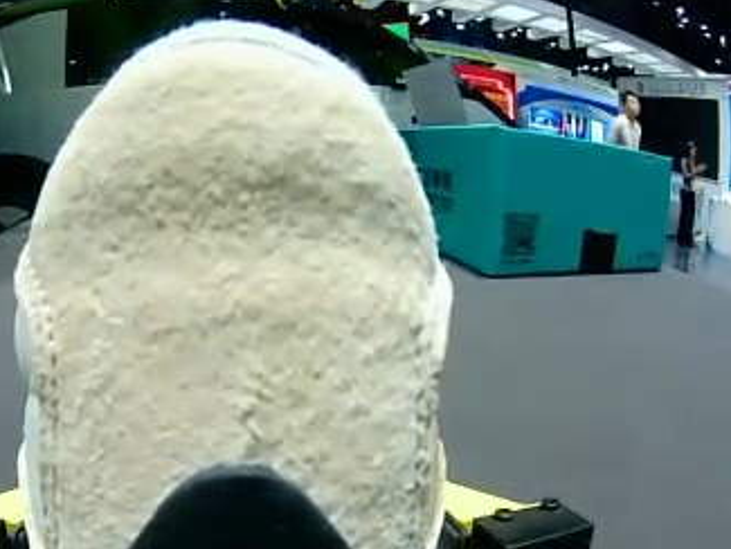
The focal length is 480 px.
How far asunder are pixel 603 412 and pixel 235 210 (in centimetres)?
22.0

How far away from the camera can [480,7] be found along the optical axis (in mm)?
6444

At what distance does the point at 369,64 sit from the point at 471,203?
2.415 meters

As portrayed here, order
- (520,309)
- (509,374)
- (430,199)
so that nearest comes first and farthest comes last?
(509,374) → (520,309) → (430,199)

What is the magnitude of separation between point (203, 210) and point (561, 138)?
1.486ft

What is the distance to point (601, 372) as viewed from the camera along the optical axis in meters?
0.261

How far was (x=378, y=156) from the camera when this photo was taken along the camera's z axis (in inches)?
2.95

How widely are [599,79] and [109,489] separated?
8661mm

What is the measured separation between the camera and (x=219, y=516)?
52 millimetres

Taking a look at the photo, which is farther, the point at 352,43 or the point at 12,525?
the point at 352,43

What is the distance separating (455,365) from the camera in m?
0.261

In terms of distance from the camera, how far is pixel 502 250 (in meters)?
0.446

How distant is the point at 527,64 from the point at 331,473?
313.76 inches

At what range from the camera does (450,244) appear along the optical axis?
0.511m

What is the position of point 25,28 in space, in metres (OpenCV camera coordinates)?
(-1.760, -1.470, 1.909)

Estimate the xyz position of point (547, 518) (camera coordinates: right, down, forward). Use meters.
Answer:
(0.038, 0.044, 0.079)

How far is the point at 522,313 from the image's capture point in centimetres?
35.6

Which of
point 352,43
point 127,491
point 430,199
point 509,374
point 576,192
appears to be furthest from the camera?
point 352,43

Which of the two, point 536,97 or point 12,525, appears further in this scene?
point 536,97

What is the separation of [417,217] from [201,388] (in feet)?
0.143

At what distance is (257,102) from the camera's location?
0.221ft

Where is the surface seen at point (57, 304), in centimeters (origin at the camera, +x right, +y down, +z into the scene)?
(-4.4, 0.4, 5.8)

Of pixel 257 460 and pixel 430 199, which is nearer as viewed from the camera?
pixel 257 460
